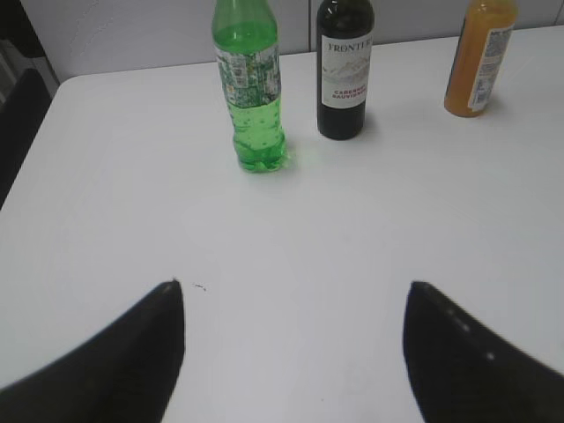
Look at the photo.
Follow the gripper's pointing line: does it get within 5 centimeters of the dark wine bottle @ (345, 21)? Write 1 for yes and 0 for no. 0
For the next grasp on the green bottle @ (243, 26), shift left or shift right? left
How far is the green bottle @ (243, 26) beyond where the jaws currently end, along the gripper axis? ~31.1 centimeters
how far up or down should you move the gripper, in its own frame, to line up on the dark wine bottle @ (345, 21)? 8.6 centimeters up
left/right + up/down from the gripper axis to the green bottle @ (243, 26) 4.0 centimeters left and 8.0 centimeters up
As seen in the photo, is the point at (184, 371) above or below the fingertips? below
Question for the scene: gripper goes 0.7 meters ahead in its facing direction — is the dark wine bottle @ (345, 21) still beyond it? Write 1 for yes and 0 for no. 0
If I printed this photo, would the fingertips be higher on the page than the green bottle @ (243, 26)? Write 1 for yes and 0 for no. 0
